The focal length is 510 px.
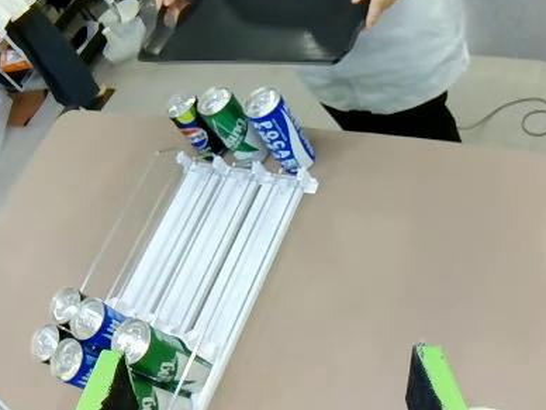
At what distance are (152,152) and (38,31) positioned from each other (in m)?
1.600

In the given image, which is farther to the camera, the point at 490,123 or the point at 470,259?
the point at 490,123

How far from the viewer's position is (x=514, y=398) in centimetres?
45.5

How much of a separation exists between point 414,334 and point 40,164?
969 millimetres

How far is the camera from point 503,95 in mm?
1686

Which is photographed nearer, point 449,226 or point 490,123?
point 449,226

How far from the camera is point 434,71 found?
831 mm

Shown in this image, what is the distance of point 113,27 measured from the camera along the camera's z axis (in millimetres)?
2782

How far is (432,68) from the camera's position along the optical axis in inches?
32.39

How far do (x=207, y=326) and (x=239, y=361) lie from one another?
0.069m

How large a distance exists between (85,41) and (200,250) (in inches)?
103.87

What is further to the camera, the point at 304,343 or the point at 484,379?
the point at 304,343

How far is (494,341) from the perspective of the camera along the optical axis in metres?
0.497

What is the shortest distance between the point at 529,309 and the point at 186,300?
46.7 cm

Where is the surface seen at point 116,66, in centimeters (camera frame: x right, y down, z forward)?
(-94.5, -82.8, 292.0)

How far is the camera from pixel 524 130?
1571 mm

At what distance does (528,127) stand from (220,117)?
50.05 inches

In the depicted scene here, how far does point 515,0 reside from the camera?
1.862 m

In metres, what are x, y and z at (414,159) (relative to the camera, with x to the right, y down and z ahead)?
(0.191, -0.061, 0.674)

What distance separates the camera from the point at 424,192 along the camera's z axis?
0.641 meters

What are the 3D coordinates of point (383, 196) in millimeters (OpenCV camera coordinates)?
(147, -11, 673)

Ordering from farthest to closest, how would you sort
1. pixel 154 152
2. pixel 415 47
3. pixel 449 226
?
pixel 154 152 → pixel 415 47 → pixel 449 226

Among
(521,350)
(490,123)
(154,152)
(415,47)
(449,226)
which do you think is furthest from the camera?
(490,123)
